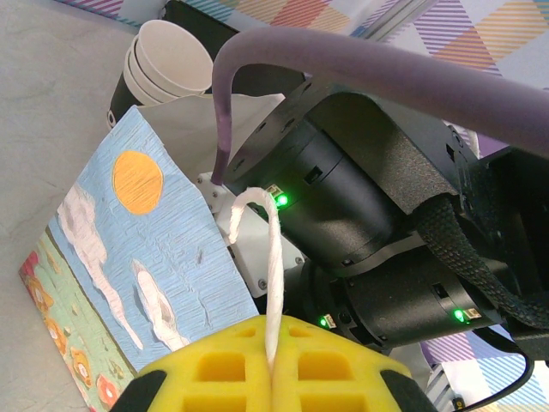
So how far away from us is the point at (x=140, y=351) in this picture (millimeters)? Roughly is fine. 190
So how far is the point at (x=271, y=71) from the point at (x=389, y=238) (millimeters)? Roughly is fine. 567
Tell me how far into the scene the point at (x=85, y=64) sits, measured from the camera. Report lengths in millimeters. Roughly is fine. 444
